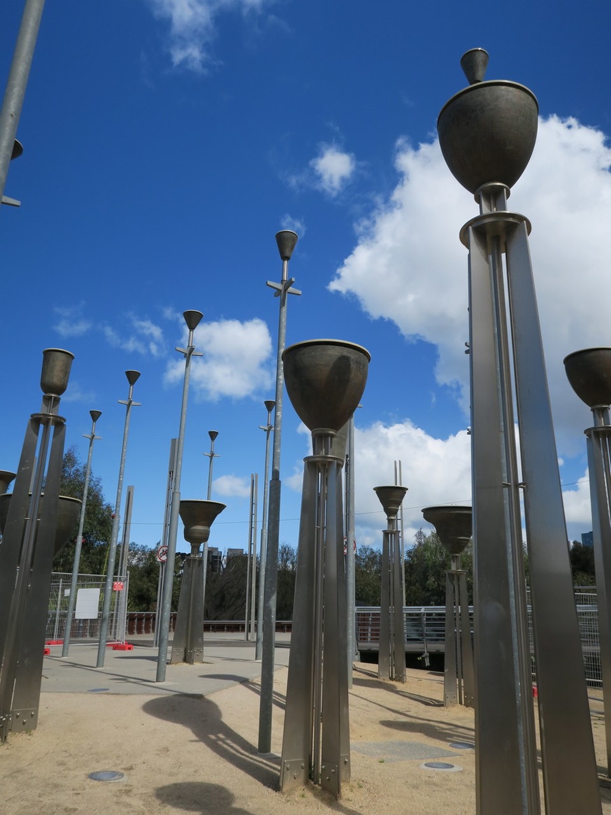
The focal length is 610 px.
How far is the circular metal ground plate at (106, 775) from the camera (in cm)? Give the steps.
Endpoints: (88, 776), (123, 776)
Physical size ≈ 38.4 cm
Size in pixels = 123 - 88 = 35 px
Distance from the camera = focal length * physical size / size in pixels = 610 * 38.4 / 35 = 669.3 cm
